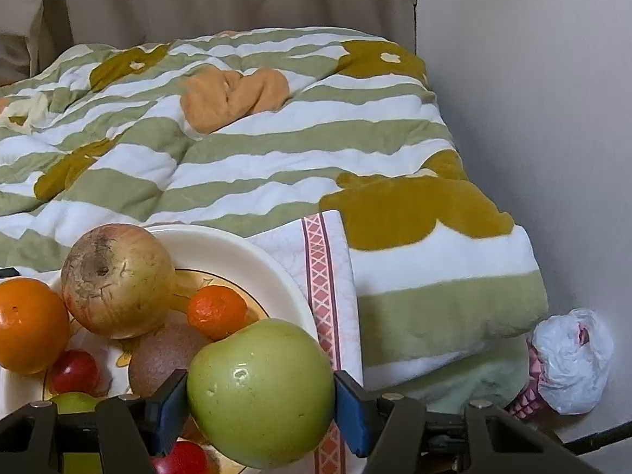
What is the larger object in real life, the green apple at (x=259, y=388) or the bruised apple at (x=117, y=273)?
The bruised apple

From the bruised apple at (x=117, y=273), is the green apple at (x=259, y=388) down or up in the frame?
Down

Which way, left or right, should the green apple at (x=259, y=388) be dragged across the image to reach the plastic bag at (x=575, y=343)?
Right

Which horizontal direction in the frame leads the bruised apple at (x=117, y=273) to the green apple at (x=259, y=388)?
Right

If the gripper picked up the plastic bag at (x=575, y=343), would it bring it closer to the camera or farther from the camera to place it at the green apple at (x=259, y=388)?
Closer

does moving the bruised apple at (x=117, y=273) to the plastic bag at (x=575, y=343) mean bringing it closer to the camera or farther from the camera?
Farther

